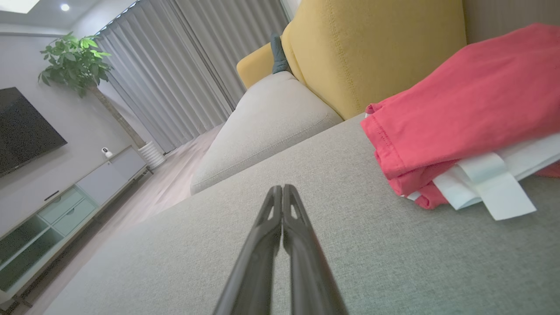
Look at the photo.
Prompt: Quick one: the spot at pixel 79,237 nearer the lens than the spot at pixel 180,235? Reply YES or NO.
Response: NO

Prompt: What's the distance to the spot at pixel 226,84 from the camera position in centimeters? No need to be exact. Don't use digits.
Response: three hundred fifty-eight centimetres

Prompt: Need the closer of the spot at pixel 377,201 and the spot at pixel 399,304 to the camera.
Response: the spot at pixel 399,304

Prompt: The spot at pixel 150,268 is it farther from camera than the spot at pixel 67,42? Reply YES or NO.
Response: NO

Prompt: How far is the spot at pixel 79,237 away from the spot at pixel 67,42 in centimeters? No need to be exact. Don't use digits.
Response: two hundred forty-six centimetres

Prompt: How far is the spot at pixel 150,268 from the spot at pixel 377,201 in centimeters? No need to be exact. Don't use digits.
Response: thirty-three centimetres

